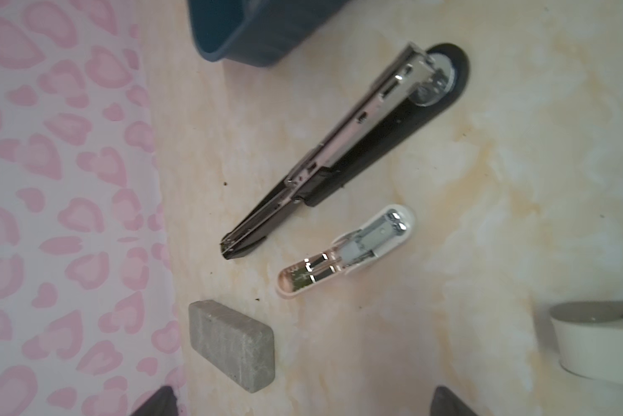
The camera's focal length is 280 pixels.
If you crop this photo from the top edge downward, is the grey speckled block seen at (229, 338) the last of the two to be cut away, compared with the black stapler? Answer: yes
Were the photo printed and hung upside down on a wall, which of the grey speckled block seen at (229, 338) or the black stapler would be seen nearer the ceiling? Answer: the grey speckled block
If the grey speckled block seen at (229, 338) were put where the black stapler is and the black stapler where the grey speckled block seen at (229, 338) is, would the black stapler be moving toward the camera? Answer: no
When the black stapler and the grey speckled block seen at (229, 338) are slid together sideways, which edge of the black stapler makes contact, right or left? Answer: left
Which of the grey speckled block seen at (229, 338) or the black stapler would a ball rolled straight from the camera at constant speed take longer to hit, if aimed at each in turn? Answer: the grey speckled block
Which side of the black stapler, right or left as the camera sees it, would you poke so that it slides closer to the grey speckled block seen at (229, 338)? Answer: right
